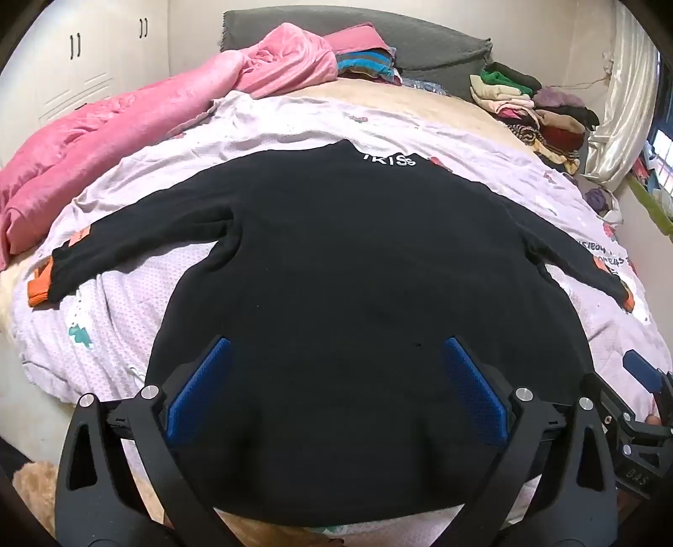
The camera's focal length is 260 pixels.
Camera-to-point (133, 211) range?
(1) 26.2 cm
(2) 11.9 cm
1
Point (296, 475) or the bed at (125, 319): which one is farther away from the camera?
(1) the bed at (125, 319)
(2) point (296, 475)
1
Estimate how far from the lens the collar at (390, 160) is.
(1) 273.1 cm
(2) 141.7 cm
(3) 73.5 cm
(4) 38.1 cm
4
